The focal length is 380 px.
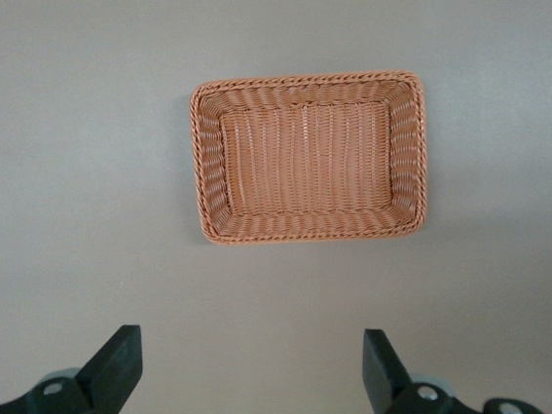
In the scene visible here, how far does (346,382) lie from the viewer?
67.5cm

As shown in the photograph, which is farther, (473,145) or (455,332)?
(455,332)

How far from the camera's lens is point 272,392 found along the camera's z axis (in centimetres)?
68.1

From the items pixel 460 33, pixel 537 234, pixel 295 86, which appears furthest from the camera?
pixel 537 234

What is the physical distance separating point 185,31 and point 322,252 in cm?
42.6

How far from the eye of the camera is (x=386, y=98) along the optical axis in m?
0.59

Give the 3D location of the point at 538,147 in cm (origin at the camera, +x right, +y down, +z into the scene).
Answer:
(43.2, -9.8, 61.4)

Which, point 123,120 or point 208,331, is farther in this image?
point 208,331

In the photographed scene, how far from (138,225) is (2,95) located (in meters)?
0.31

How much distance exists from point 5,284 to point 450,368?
806 mm

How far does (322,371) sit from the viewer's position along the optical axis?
0.67 meters

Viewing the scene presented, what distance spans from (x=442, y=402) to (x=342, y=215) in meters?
0.53

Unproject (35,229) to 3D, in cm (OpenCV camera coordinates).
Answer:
(-41.8, 3.9, 65.1)

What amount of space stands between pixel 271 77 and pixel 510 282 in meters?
0.53

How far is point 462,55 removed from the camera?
59.7cm

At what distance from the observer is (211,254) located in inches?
25.59

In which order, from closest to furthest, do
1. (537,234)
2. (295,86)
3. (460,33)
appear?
(295,86)
(460,33)
(537,234)

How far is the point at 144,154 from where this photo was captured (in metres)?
0.63

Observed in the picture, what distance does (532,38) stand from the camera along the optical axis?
1.939 feet

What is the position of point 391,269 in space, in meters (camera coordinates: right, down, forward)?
(0.198, 0.107, 0.646)

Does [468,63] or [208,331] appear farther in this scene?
[208,331]

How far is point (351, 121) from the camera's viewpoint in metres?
0.61

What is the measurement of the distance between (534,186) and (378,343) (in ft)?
2.08
